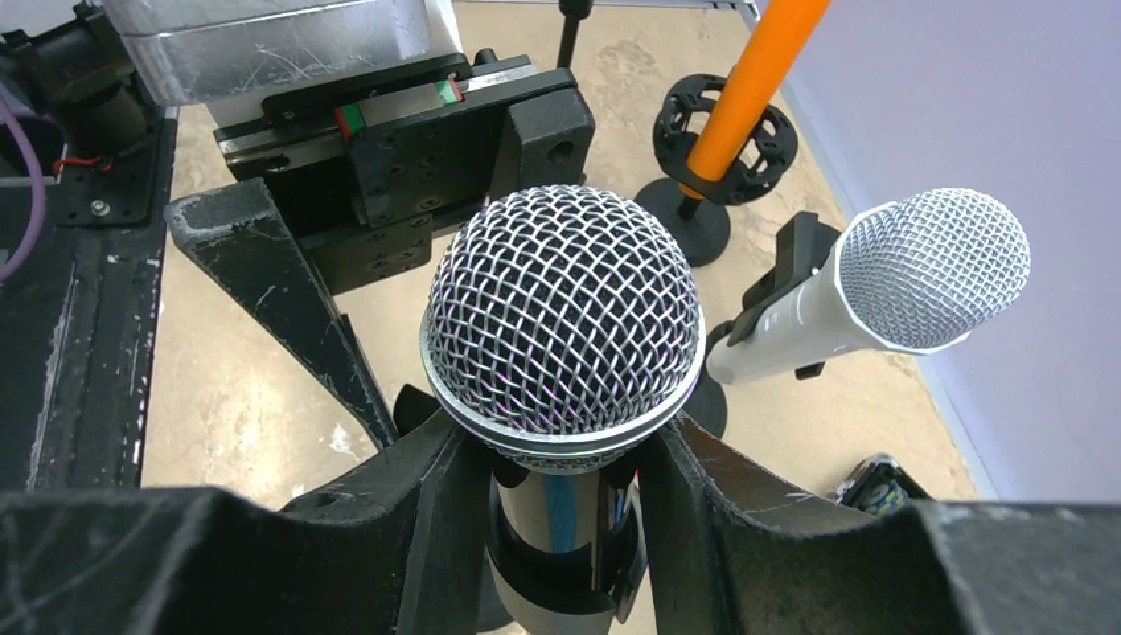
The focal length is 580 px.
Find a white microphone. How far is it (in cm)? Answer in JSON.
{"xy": [924, 271], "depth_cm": 16.0}
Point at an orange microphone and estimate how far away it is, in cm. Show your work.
Location: (714, 181)
Endpoints: (689, 76), (792, 157)
Size in pixels = sqrt((792 - 689)**2 + (157 - 76)**2) = 131 px
True size ~ 9.7 cm
Depth = focal length * true size / size in pixels = 580 * 9.7 / 131 = 42.9 cm
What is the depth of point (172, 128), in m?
0.56
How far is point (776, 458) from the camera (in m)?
0.52
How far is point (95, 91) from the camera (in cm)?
47.0
